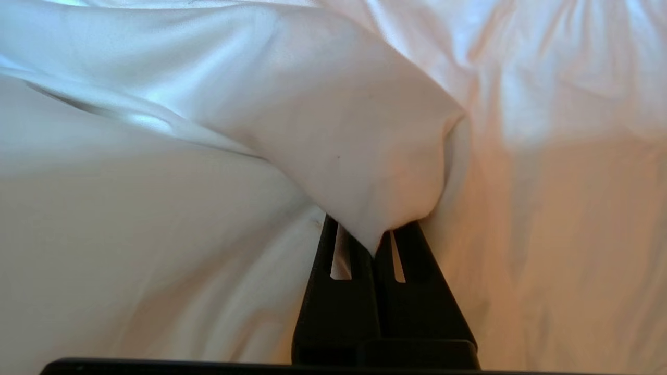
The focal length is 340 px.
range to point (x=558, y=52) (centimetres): 37.7
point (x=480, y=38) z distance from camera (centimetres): 31.5
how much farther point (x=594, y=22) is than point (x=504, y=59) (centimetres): 11.4
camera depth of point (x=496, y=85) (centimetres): 31.3
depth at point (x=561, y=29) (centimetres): 39.4
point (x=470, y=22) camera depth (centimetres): 31.2
